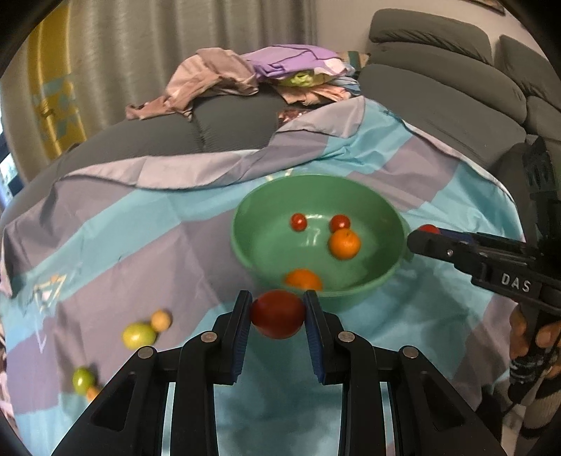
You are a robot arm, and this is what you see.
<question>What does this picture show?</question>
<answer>It shows a cloth-covered surface with a round green container and several small round items, with black gripper jaws in the foreground.</answer>
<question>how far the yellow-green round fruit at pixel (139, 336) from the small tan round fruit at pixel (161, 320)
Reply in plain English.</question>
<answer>My estimate is 37 millimeters.</answer>
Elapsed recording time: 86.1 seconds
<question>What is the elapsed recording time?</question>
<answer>The elapsed recording time is 86.1 seconds.</answer>
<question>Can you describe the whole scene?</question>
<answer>A patterned cloth in blue, teal and grey is spread over a surface in front of a dark grey sofa, with folded fabrics piled at the back and curtains behind. A green bowl with round red and orange items sits on the cloth, and more small round items lie to the left. Black gripper jaws reach in from the bottom, and another black gripper device comes in from the right.</answer>
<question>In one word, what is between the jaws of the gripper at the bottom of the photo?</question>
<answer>Fruit</answer>
